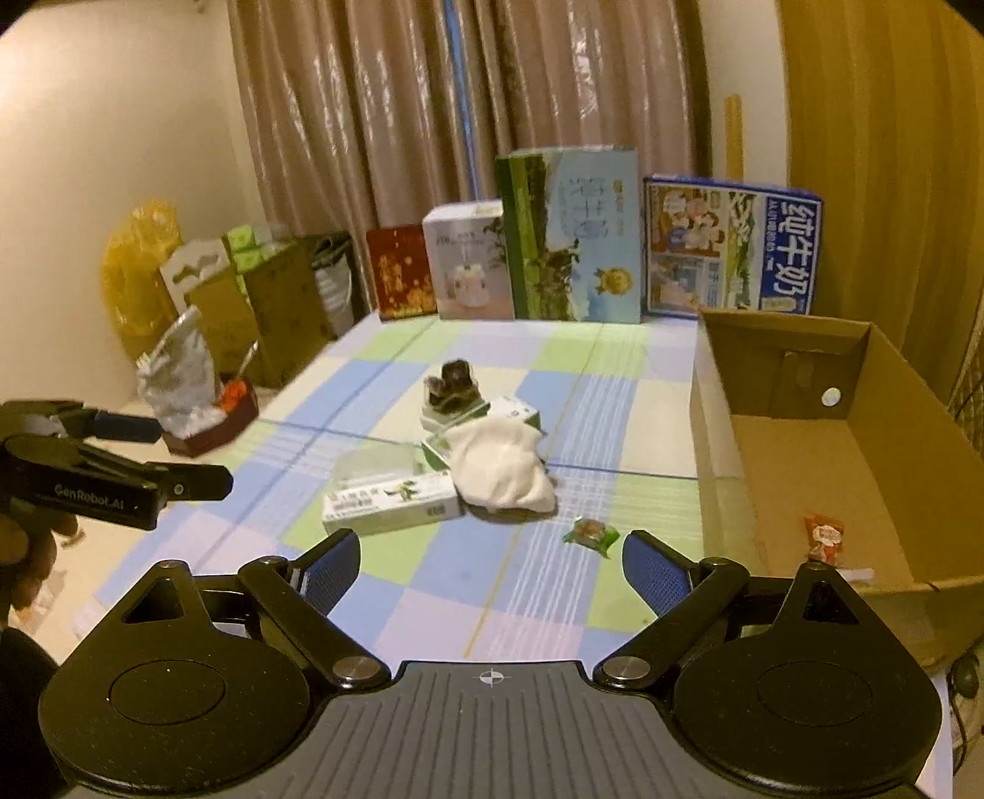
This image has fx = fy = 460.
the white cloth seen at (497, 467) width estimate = 3 inches
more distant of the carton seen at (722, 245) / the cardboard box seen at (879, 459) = The carton
